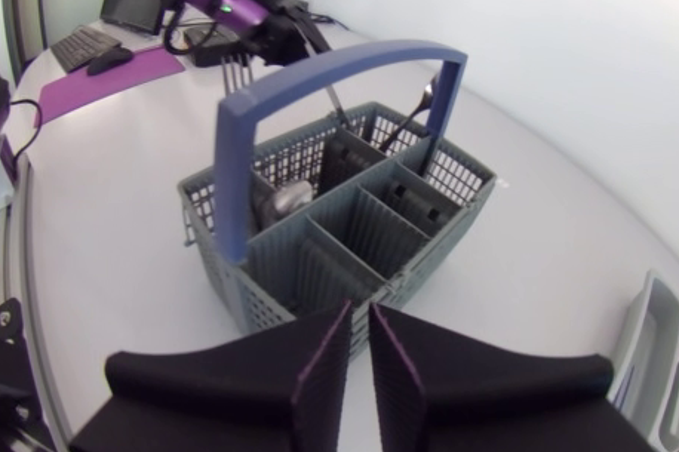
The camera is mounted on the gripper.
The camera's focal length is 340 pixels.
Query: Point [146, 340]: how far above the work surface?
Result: 0 inches
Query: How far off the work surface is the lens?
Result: 11 inches
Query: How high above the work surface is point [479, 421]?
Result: 9 inches
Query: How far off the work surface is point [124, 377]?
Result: 9 inches
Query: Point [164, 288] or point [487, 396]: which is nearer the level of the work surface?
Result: point [164, 288]
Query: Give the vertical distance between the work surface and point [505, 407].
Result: 9 inches
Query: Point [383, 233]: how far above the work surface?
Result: 3 inches
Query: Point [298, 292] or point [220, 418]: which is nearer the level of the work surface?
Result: point [298, 292]
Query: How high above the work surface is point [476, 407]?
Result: 9 inches
